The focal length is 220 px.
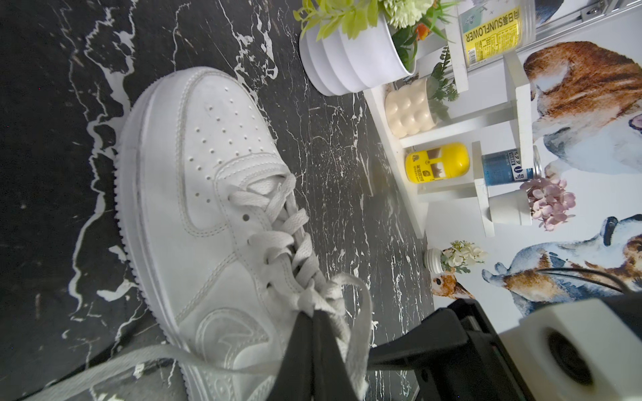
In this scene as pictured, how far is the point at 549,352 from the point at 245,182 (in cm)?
19.6

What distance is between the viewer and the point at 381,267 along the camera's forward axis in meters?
0.408

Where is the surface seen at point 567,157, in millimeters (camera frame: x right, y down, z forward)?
(604, -86, 532)

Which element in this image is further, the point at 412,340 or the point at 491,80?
the point at 491,80

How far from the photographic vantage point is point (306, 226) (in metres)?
0.266

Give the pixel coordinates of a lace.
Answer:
[330,295]

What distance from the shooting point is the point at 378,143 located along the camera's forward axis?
46.7 centimetres

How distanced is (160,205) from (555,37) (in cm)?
86.9

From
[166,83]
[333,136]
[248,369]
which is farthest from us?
[333,136]

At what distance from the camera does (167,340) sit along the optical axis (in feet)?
0.479

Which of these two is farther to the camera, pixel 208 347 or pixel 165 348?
pixel 165 348

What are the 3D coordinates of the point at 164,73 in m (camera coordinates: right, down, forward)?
(-0.110, -0.085, 0.166)

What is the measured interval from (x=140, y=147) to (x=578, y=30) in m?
0.878

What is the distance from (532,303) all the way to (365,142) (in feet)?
1.912

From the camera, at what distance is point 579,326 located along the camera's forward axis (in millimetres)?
109

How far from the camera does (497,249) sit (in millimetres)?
604

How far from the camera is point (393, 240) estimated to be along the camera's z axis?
46.8 centimetres

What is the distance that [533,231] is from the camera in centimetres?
56.1
